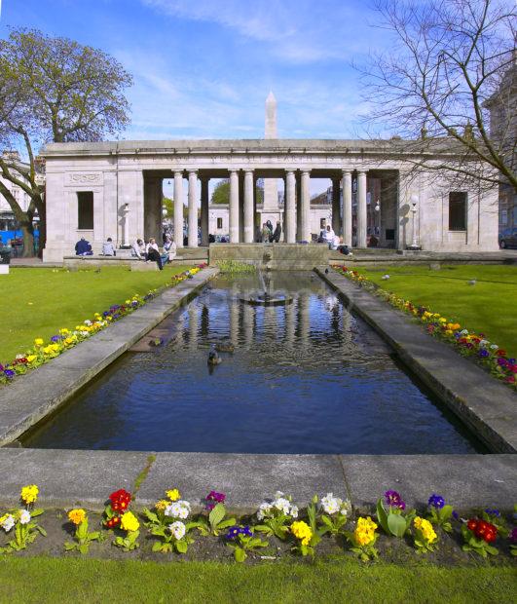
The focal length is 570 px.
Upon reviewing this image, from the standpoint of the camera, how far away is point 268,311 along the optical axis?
13.2m

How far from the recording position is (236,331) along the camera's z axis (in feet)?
35.0

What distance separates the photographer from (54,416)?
589cm

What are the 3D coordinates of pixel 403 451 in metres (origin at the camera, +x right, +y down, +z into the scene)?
(1.29, 1.32, 5.09)

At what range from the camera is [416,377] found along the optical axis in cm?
747

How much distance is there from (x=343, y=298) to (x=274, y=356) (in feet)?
23.5

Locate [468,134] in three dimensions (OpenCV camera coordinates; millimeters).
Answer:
(5933, -4711, 16219)

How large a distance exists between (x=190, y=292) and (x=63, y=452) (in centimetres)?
1130

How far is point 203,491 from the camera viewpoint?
3.76 meters

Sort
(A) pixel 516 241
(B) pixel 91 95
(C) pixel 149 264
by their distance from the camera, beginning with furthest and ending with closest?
(A) pixel 516 241 > (B) pixel 91 95 > (C) pixel 149 264

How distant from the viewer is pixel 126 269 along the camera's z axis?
25406mm

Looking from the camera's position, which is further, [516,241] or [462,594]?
[516,241]

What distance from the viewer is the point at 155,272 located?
23578 millimetres

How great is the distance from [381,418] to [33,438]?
3.41 m

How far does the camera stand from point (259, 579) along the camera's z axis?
2.99 metres

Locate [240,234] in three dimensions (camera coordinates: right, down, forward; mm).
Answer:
(-1459, -5337, 45344)

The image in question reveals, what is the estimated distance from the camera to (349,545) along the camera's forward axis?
10.9 feet

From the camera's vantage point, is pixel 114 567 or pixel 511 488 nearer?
pixel 114 567

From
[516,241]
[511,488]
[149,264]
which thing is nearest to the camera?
[511,488]

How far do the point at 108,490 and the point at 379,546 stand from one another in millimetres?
1758

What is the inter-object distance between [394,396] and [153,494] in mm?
3726

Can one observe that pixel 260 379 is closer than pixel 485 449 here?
No

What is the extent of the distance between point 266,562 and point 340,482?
93 centimetres
